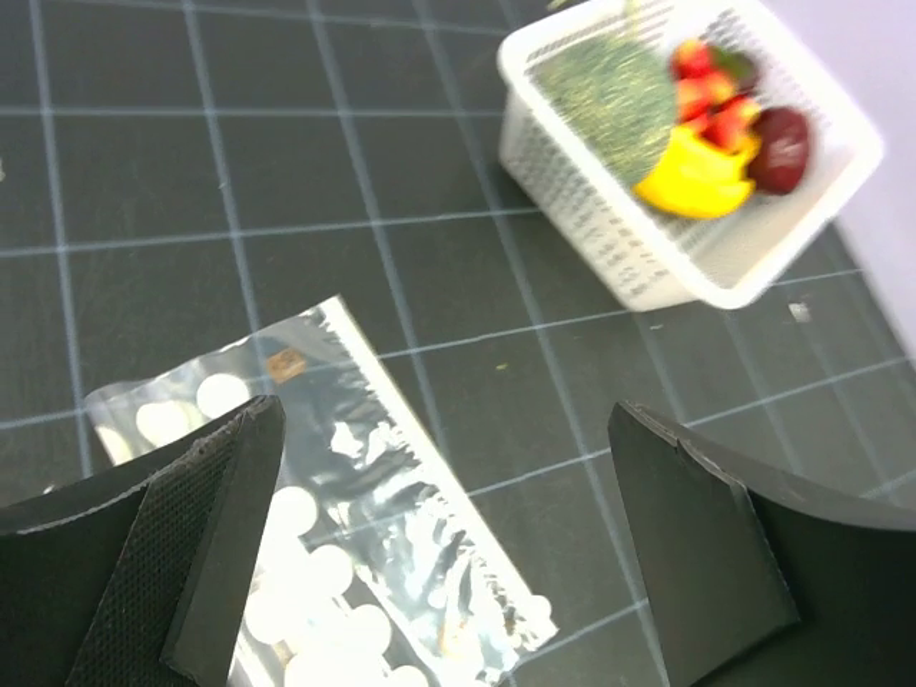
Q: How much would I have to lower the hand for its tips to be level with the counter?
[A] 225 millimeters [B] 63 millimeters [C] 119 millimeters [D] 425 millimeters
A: A
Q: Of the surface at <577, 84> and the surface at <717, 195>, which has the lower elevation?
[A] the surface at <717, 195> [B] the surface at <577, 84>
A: A
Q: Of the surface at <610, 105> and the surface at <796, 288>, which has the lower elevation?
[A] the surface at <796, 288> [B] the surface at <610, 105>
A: A
